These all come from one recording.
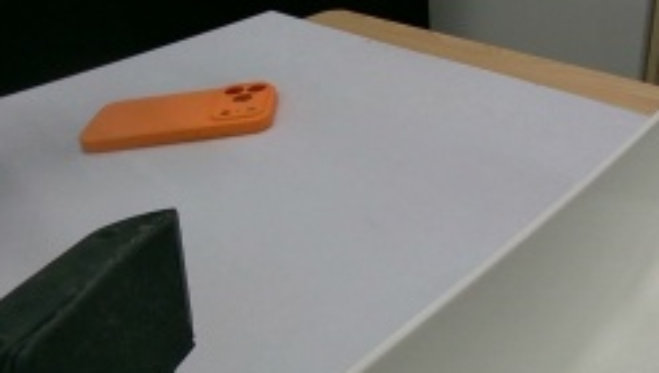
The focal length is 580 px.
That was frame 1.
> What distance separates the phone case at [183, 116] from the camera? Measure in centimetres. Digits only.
48.9
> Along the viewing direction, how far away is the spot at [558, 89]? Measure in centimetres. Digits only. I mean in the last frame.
45.6
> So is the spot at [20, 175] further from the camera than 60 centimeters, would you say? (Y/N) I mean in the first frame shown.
N
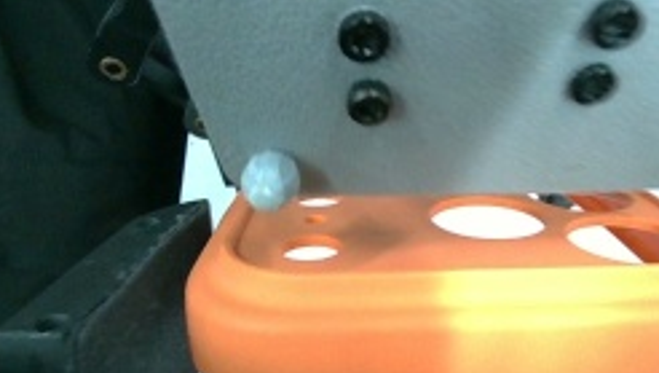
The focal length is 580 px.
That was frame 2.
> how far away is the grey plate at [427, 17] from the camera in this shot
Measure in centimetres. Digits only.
4.9
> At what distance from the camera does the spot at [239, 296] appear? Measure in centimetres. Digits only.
6.9
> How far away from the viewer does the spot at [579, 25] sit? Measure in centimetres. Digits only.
4.9
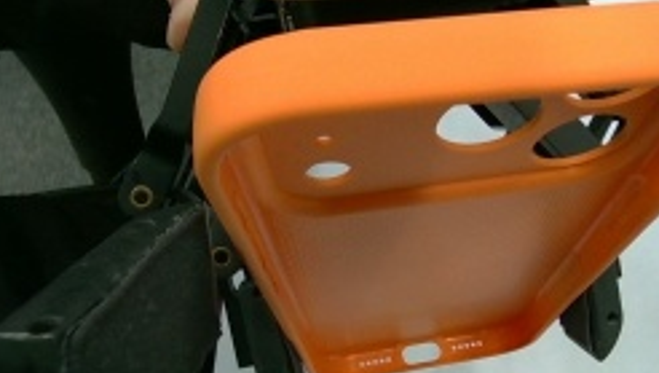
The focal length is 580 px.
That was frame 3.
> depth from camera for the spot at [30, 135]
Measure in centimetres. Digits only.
115.7
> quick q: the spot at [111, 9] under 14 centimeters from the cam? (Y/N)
N
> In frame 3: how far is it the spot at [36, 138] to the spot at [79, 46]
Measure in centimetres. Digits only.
80.1
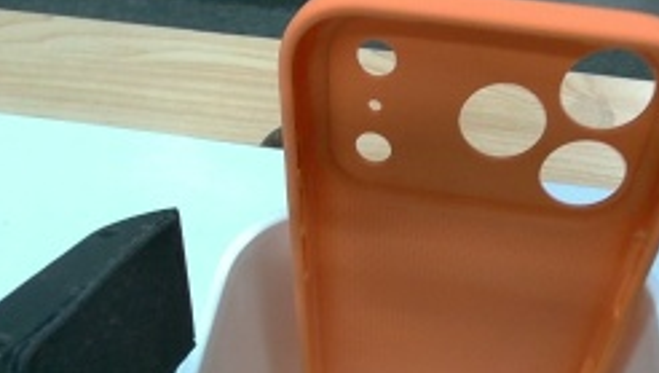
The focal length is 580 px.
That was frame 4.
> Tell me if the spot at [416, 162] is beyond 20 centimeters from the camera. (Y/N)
N
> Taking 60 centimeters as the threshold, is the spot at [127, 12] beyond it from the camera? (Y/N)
Y
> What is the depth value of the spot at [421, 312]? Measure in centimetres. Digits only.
13.5
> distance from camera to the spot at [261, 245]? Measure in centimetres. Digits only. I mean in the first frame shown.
34.6
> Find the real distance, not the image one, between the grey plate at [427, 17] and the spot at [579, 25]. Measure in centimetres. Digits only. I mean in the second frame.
1.4
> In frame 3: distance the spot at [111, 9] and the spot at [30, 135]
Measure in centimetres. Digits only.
97.8
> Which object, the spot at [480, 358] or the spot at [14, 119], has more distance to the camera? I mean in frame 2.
spot at [14, 119]
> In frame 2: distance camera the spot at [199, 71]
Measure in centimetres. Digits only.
5.3
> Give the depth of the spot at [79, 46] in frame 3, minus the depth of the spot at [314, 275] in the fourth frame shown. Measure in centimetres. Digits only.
30.2
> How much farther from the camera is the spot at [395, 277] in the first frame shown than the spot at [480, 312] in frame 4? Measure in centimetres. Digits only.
17.3
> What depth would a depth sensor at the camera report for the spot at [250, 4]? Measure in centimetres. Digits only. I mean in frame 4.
137.5
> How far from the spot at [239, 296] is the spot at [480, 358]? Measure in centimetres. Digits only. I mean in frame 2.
2.8
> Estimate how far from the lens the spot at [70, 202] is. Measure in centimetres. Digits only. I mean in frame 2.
29.4
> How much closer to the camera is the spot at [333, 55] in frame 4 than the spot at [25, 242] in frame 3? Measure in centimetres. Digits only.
25.8
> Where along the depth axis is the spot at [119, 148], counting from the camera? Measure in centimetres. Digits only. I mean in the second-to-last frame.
53.6
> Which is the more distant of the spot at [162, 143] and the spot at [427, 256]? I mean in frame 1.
spot at [162, 143]
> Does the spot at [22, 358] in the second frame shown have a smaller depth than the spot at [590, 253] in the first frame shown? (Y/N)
Y
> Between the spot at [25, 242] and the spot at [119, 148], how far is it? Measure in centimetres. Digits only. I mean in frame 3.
18.9
